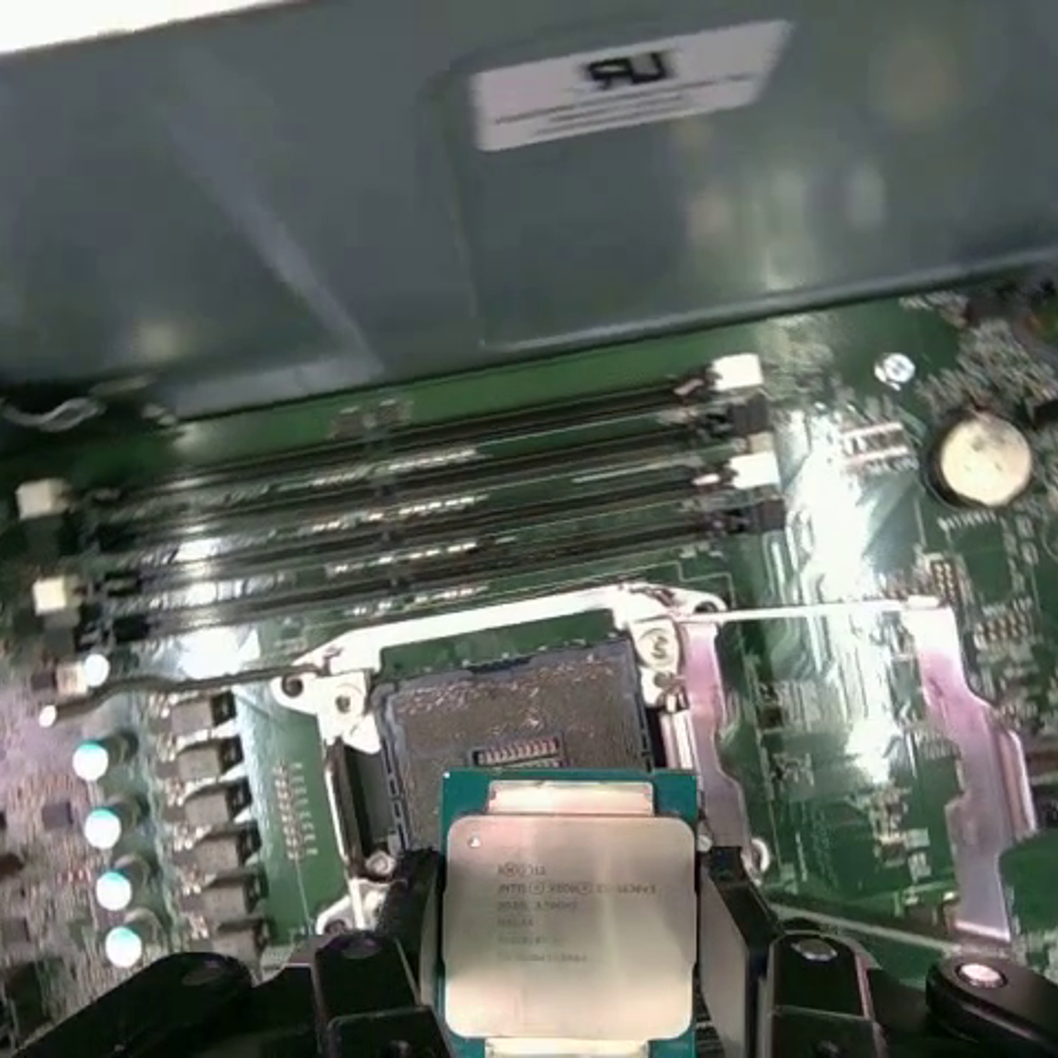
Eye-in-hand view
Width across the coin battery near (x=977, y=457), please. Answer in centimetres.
2.2 centimetres
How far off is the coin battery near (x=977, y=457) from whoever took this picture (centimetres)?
19.1 centimetres
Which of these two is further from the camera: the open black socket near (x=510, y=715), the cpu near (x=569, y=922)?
The open black socket
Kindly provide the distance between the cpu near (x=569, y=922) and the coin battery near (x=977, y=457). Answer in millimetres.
131 millimetres
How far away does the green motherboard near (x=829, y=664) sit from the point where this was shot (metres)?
0.197 metres
